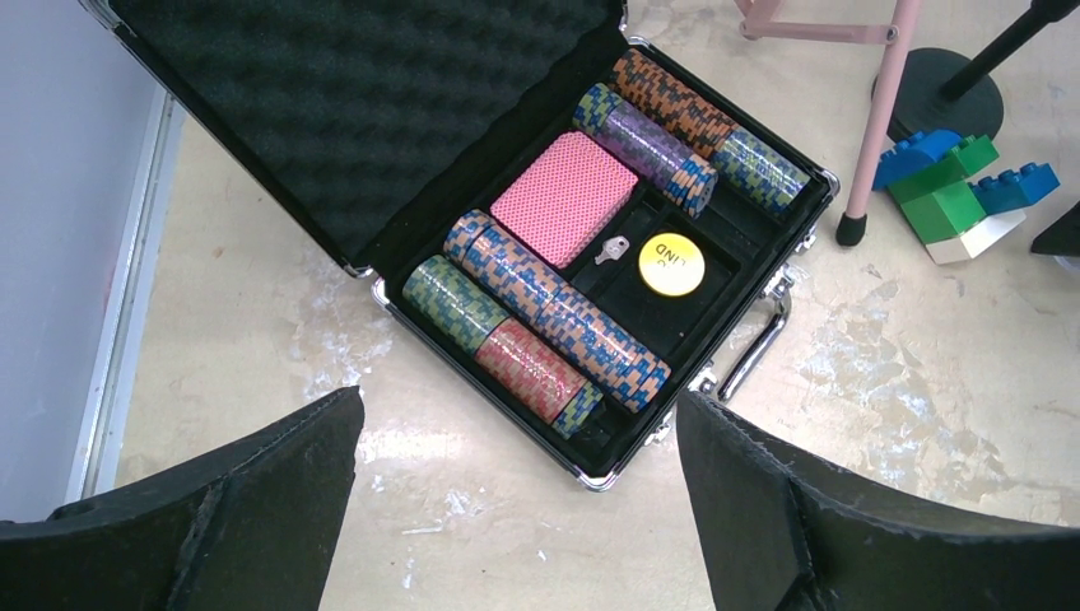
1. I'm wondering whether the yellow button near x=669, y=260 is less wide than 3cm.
no
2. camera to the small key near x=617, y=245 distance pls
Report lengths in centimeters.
about 42.0cm
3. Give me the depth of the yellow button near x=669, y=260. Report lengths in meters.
about 0.414m
